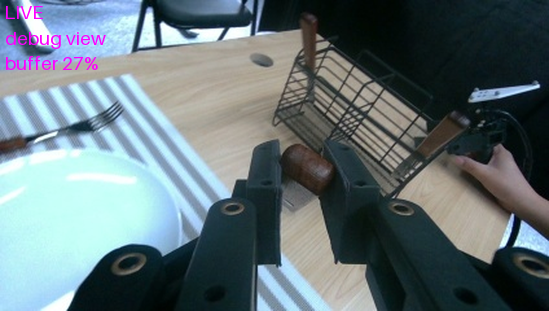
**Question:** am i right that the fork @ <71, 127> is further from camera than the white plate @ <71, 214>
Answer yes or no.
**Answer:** Yes

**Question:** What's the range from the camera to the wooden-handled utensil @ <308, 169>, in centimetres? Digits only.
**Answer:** 9.2

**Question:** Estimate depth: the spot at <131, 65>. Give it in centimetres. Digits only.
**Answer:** 44.7

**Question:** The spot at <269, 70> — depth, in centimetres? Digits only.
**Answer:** 55.4

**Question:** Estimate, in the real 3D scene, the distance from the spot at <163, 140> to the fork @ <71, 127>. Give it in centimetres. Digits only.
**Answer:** 10.4

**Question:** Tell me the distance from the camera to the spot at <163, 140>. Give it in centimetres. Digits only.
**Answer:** 36.7

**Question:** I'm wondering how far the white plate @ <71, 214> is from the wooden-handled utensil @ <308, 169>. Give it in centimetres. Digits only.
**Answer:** 28.1

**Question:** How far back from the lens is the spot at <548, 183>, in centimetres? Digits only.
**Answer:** 111.9

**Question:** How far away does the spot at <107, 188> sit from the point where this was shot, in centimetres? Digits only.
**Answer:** 29.7

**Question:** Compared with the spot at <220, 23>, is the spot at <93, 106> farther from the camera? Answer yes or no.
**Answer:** No

